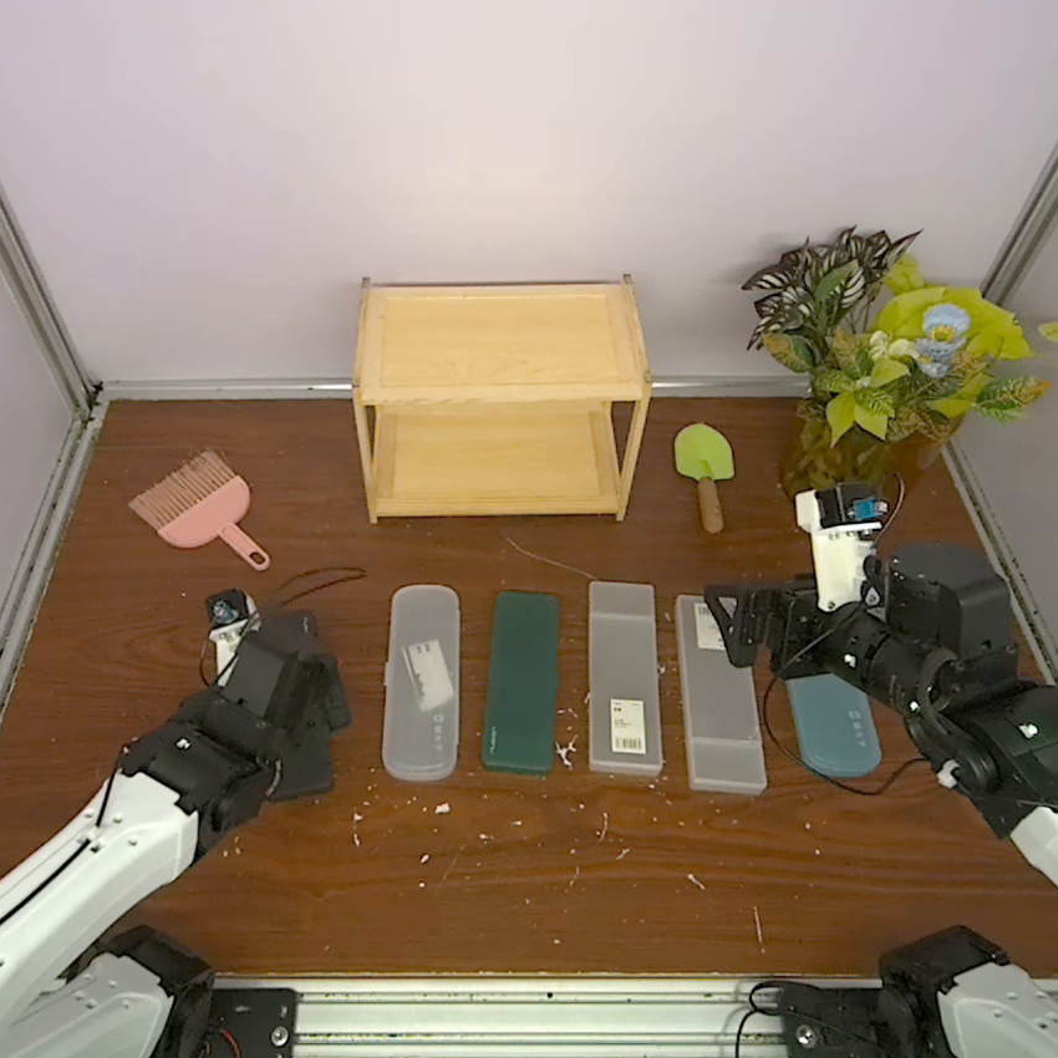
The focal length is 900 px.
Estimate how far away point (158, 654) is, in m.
0.989
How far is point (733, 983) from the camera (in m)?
0.795
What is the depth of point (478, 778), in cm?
89.4
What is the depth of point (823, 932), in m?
0.807
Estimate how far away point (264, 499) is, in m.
1.121
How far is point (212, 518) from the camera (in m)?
1.100
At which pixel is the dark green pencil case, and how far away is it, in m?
(520, 725), 0.904 m
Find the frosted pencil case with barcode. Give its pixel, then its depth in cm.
(622, 616), 98.8 cm
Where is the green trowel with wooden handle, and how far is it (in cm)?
(703, 454), 115.7 cm
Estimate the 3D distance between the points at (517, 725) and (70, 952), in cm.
49.0
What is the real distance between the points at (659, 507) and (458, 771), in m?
0.403
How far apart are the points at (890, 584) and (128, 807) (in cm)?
50.0
